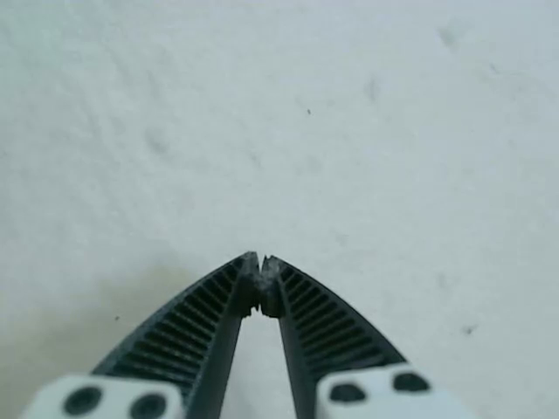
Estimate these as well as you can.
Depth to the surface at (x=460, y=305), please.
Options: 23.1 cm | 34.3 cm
23.1 cm
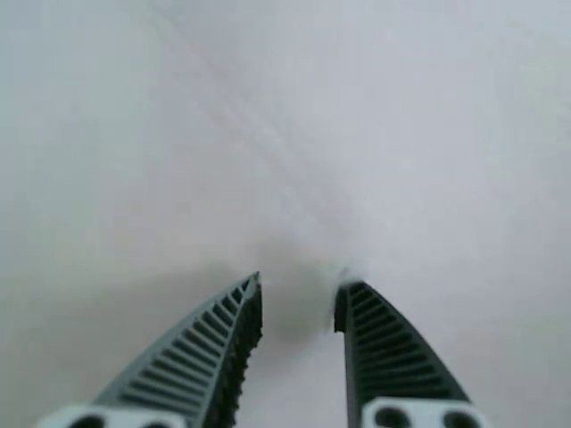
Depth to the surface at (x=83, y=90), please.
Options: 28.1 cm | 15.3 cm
15.3 cm
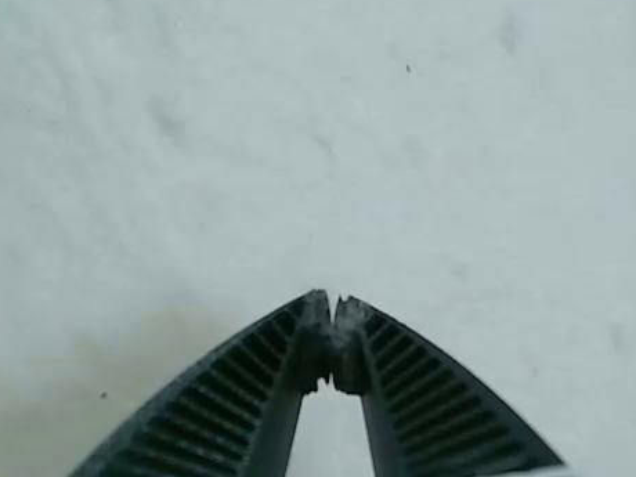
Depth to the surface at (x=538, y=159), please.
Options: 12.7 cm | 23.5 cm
23.5 cm
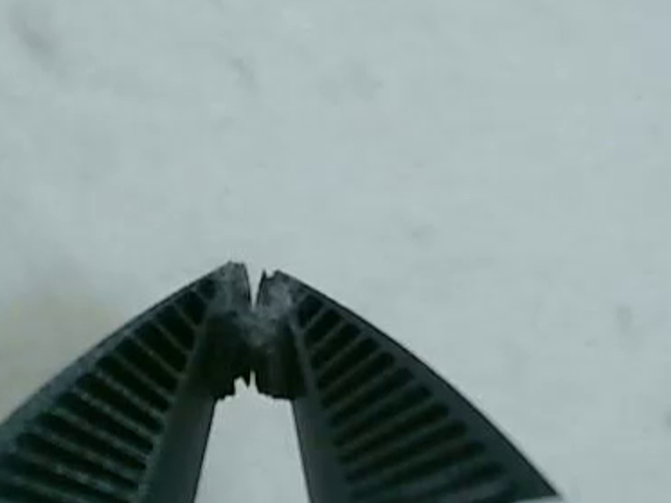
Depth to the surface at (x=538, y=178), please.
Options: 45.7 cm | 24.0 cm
24.0 cm
